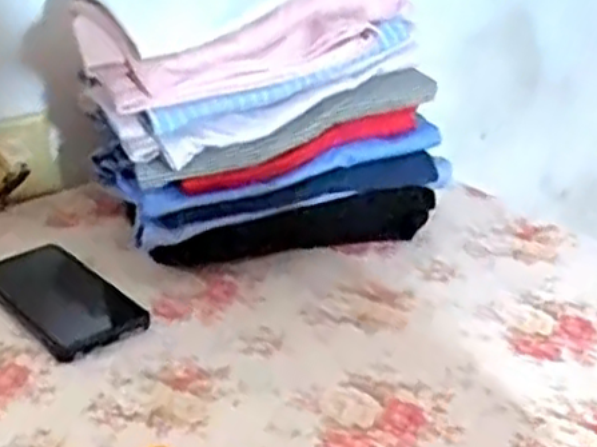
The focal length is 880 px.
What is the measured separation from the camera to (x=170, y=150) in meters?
0.696

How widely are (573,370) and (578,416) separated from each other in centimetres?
5.1

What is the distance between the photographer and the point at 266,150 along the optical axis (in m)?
0.732

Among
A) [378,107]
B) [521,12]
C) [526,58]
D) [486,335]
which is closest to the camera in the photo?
[486,335]

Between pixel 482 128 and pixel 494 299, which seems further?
pixel 482 128

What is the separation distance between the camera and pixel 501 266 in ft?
2.524

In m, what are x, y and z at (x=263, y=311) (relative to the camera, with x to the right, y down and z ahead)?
(-0.027, 0.069, 0.691)

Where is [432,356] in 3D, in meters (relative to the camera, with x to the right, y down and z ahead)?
(0.097, 0.097, 0.640)

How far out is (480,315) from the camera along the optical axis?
2.292 ft

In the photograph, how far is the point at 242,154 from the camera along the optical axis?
72.2 cm

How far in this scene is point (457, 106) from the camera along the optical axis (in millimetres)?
1458

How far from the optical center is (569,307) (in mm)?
712

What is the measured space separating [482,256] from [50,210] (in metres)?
0.414

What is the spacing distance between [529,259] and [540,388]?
0.626 feet

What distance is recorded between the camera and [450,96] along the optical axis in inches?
56.61

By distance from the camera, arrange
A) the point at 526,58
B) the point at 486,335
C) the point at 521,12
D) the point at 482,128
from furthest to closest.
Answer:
1. the point at 482,128
2. the point at 526,58
3. the point at 521,12
4. the point at 486,335

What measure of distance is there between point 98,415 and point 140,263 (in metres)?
0.193

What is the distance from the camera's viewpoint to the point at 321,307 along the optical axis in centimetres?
70.3

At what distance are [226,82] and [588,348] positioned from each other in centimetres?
34.5

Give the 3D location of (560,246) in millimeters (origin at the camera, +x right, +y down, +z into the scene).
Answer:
(236, 20, 795)

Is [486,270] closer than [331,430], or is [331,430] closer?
[331,430]

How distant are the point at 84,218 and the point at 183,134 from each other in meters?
0.206

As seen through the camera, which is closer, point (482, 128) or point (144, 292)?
point (144, 292)
